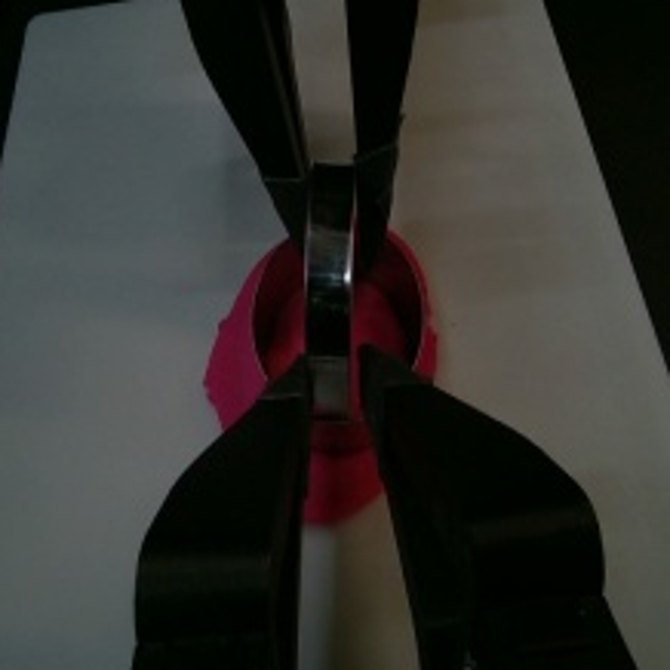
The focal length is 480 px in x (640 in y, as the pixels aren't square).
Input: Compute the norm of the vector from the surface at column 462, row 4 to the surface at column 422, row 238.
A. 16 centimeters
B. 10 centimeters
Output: B. 10 centimeters
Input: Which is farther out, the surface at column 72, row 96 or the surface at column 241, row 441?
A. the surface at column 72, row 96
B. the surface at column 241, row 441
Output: A. the surface at column 72, row 96
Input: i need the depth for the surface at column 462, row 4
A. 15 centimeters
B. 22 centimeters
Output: B. 22 centimeters
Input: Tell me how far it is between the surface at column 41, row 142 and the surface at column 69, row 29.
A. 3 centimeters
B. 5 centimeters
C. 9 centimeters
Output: B. 5 centimeters
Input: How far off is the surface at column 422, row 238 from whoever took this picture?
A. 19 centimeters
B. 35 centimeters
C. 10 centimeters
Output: A. 19 centimeters
